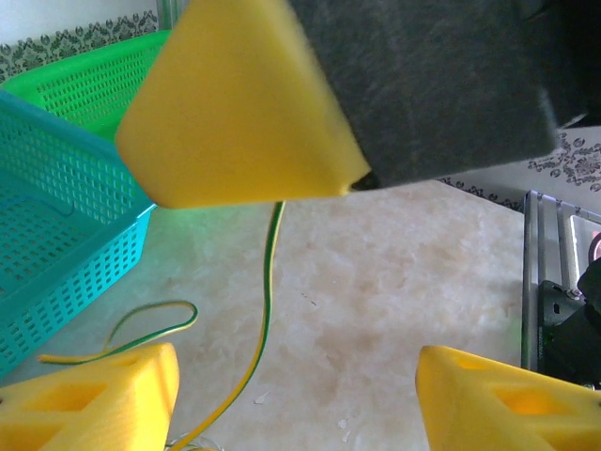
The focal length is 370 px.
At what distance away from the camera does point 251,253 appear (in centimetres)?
43.1

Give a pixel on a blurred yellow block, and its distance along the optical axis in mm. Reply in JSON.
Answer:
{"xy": [235, 103], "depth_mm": 48}

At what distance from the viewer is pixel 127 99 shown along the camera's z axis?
23.25 inches

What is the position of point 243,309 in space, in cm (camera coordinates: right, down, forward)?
(-5.1, 8.2, 37.6)

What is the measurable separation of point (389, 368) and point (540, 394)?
0.301 m

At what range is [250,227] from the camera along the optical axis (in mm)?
460

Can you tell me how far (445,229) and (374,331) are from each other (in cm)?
21.0

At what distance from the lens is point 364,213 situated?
511 millimetres

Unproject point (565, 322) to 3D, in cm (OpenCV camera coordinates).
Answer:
(27.6, 9.6, 37.1)

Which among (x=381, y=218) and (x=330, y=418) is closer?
(x=330, y=418)

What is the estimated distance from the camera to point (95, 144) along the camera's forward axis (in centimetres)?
36.0

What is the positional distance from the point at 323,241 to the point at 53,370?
11.92 inches

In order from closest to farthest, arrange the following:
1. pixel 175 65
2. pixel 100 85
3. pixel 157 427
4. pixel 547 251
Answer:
pixel 175 65 < pixel 157 427 < pixel 547 251 < pixel 100 85

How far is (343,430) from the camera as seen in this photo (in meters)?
0.306

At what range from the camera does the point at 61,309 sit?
308mm

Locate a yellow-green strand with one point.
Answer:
(266, 310)

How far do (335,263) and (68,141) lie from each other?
0.316m

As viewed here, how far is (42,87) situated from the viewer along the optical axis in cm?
47.1

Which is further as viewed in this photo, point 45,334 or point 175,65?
point 45,334
